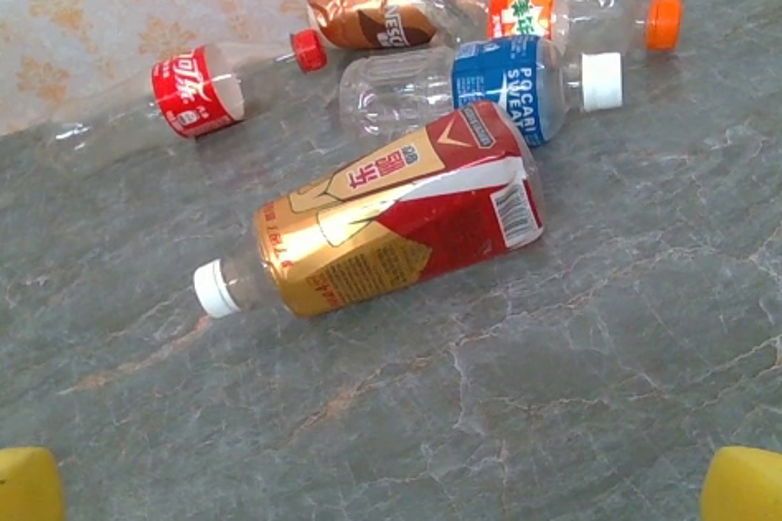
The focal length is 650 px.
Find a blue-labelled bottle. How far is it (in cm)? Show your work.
Location: (505, 89)
Edge pixels: (340, 90), (621, 90)
Size in pixels = 621 - 340 = 281 px
Physical size ≈ 15.9 cm
Distance from the camera = focal length * physical size / size in pixels = 650 * 15.9 / 281 = 36.8 cm
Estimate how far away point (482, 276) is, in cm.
34.0
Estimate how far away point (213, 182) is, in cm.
47.5
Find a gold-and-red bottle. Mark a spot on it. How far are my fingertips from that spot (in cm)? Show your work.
Where the fingertips would meet: pixel (382, 477), depth ≈ 9.3 cm
Gold-and-red bottle: pixel (390, 225), depth ≈ 30.9 cm
Ahead = object depth - fingertip depth = 30.9 - 9.3 = 21.6 cm
Right of the fingertips ≈ 0.5 cm
Down from the fingertips ≈ -4.0 cm
Total distance = sqrt(ahead^2 + right^2 + down^2) = sqrt(21.6^2 + 0.5^2 + (-4.0)^2) = 22.0 cm
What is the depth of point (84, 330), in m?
0.42
